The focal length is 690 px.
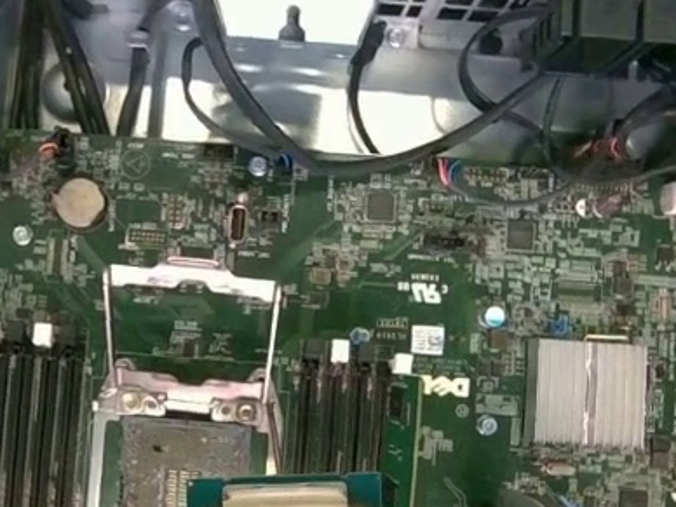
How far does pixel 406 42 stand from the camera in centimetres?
31.6

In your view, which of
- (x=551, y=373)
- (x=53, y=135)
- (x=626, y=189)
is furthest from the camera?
(x=626, y=189)

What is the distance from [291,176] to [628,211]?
0.14m

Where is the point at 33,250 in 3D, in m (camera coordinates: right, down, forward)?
(-0.124, -0.002, 0.271)

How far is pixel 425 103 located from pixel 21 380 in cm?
20.7

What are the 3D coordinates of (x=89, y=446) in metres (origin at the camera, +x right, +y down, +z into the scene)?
(-0.099, 0.077, 0.263)

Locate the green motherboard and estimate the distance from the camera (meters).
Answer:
[462,248], 0.293 meters

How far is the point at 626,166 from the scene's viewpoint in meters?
0.30

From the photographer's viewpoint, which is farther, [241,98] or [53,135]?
[53,135]

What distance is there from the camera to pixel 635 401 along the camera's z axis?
285 mm

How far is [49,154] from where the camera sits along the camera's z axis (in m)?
0.28

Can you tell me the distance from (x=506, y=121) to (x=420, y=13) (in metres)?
0.06

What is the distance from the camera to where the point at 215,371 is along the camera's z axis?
27.4 centimetres

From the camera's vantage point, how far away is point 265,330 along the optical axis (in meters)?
0.28

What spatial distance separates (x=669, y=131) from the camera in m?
0.31

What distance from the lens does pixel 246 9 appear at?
0.21 metres

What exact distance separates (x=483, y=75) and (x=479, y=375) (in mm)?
131

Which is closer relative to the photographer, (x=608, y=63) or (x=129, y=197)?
(x=608, y=63)

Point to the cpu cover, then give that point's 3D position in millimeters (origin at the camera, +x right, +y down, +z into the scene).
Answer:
[192, 281], at (-59, 11, 276)
